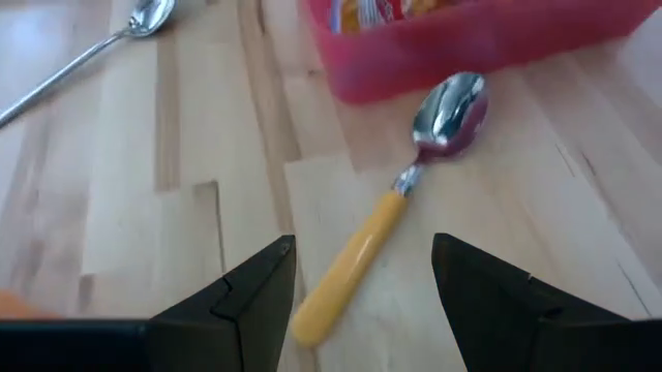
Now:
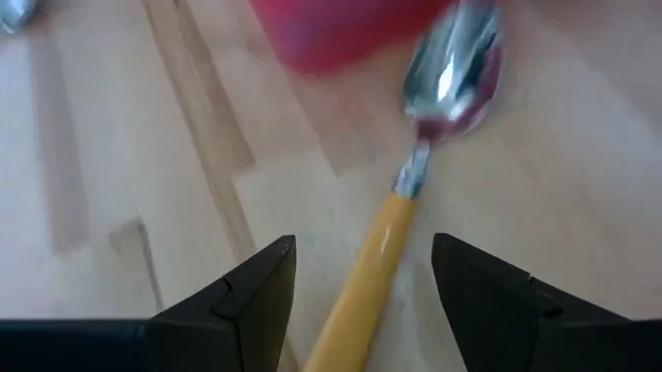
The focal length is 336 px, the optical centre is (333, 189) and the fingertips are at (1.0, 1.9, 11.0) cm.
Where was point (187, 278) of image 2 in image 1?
[243, 229]
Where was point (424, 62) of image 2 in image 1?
[429, 106]
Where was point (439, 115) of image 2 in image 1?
[432, 142]
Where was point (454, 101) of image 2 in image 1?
[444, 135]
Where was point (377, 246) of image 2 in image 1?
[374, 223]
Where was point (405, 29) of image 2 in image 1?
[423, 82]
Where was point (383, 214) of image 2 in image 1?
[382, 204]
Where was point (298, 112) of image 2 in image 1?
[337, 127]
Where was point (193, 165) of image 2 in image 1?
[258, 152]
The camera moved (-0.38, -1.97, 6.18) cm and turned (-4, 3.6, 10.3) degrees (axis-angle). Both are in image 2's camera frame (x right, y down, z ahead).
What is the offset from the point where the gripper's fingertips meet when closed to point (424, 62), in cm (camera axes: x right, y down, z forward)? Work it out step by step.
Match in image 1: (429, 106)
Lens distortion: small
Corrected for the turn = (429, 106) rotated by (4, -3.6, -10.3) degrees = (390, 68)
Shift in x = 390 - 424 = -34 px
Pixels from centre = 390 - 333 = 57 px
Depth = (focal length * move right - pixels from centre * move ahead) / shift = (336 * (-0.38) - 57 * 6.18) / (-34) = (-127.68 - 352.26) / (-34) = -479.94 / (-34) = 14.1 cm
Right of the camera = (x - centre x) * depth / focal length = (424 - 333) * 14.1 / 336 = 3.8 cm
Down from the camera = (y - centre y) * depth / focal length = (62 - 189) * 14.1 / 336 = -5.3 cm
Offset = (right, down, depth) - fingertips = (3.8, -5.3, 14.1) - (1.0, 1.9, 11.0) = (2.8, -7.2, 3.1) cm
Would the fingertips close on that exact spot? no
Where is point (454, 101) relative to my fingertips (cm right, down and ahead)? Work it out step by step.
Match in image 1: (444, 135)
Lens distortion: small
Corrected for the turn = (444, 135) rotated by (4, -3.6, -10.3) degrees = (409, 95)
Shift in x = 409 - 454 = -45 px
Pixels from centre = 409 - 333 = 76 px
Depth = (focal length * move right - pixels from centre * move ahead) / shift = (336 * (-0.38) - 76 * 6.18) / (-45) = (-127.68 - 469.68) / (-45) = -597.36 / (-45) = 13.3 cm
Right of the camera = (x - centre x) * depth / focal length = (454 - 333) * 13.3 / 336 = 4.8 cm
Down from the camera = (y - centre y) * depth / focal length = (101 - 189) * 13.3 / 336 = -3.5 cm
Offset = (right, down, depth) - fingertips = (4.8, -3.5, 13.3) - (1.0, 1.9, 11.0) = (3.8, -5.4, 2.3) cm
Would the fingertips close on that exact spot? no
